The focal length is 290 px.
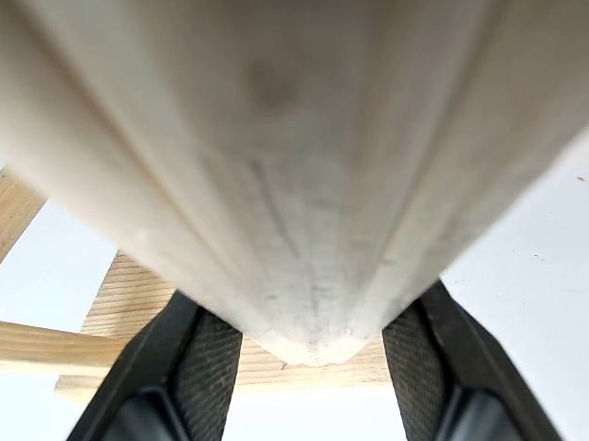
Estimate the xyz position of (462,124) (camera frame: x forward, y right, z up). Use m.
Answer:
(0.038, 0.022, 0.013)

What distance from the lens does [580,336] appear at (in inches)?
6.71

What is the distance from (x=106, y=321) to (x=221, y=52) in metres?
0.191

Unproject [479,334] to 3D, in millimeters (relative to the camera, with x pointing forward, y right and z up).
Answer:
(58, 38, -24)

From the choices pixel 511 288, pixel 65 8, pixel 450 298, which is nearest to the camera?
pixel 65 8

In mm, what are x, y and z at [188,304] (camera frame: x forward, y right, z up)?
(65, -24, -19)

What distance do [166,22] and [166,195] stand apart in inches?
0.90

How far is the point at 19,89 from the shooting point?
36 mm

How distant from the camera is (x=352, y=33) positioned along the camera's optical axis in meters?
0.032

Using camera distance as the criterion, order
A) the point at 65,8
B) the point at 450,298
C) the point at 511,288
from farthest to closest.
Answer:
the point at 511,288, the point at 450,298, the point at 65,8

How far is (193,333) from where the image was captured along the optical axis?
0.197ft

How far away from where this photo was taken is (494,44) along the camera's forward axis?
0.033 meters

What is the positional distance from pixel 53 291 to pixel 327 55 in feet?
1.058

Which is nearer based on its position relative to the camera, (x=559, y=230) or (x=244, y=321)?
(x=244, y=321)

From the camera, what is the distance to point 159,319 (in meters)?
0.063

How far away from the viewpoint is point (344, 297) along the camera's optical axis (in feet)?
0.207

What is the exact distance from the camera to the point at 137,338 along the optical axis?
0.061m

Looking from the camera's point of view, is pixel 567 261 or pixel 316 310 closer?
pixel 316 310

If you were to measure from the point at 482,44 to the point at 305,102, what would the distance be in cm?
2.1

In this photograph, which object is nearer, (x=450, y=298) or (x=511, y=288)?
(x=450, y=298)

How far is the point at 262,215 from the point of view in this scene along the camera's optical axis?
47mm

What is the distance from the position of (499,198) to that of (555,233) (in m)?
0.237

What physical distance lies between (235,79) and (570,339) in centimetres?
24.3
